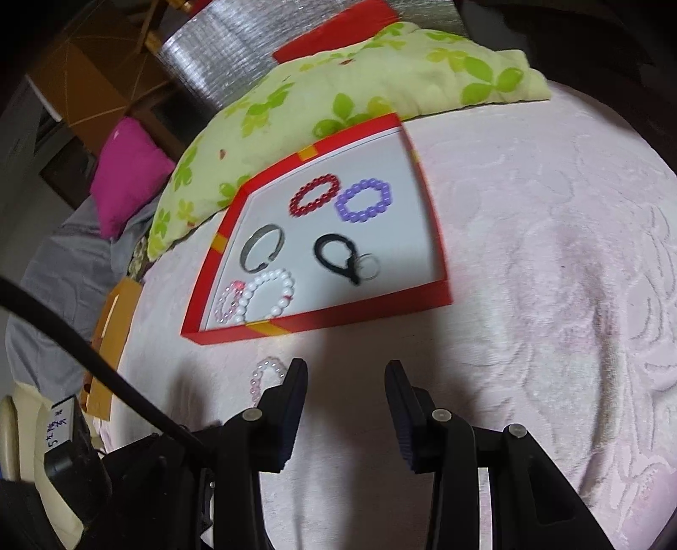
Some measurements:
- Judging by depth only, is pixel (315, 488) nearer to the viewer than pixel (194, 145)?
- yes
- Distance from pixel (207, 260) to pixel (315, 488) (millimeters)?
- approx. 284 millimetres
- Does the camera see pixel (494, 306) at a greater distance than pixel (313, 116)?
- no
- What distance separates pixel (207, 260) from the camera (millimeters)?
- approx. 299 millimetres
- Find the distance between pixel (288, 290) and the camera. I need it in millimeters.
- approx. 224 millimetres
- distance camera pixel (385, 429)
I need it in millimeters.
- approx. 142 millimetres
